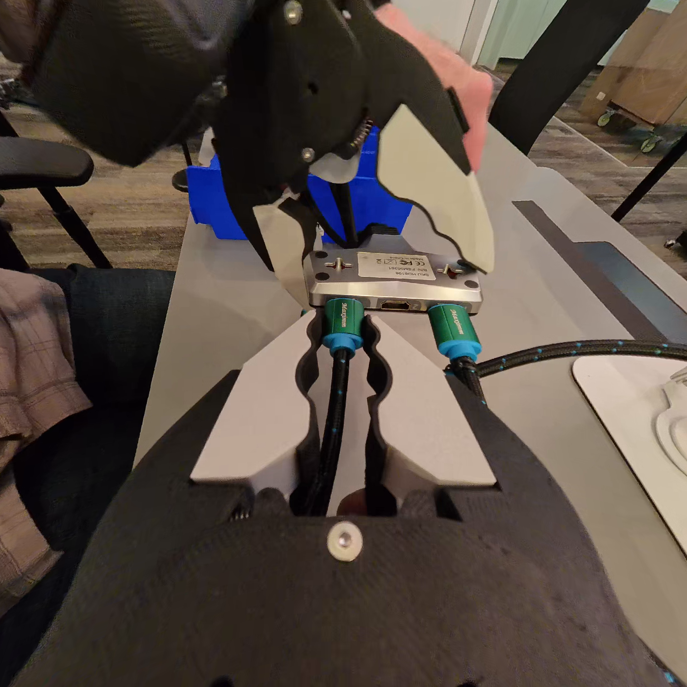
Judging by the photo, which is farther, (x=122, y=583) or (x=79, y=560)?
(x=79, y=560)

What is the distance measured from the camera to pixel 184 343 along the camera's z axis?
31.1cm

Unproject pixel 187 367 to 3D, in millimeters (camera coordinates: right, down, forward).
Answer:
(-160, 25, 295)

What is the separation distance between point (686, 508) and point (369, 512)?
288mm

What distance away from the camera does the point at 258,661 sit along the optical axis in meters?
0.038

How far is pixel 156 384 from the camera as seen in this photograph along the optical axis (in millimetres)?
282

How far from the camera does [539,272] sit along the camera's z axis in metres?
0.435

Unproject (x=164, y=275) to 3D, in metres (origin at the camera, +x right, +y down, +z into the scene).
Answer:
(-0.256, -0.097, 0.412)

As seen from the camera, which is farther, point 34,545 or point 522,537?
point 34,545

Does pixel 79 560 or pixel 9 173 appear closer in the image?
pixel 79 560

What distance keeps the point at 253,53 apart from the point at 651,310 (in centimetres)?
55.8

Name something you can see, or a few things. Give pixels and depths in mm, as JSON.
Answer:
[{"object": "switch", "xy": [394, 288], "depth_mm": 145}, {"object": "blue bin", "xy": [208, 200], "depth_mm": 356}, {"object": "white mat", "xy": [613, 427], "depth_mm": 294}, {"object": "grey table", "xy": [223, 316], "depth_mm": 337}]

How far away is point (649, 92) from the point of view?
8.268 ft

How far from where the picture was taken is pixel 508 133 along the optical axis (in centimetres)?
101.4

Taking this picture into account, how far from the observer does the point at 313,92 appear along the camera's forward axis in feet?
0.380

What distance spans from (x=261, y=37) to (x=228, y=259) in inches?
12.30

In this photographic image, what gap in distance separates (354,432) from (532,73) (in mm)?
1370

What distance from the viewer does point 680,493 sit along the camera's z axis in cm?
26.1
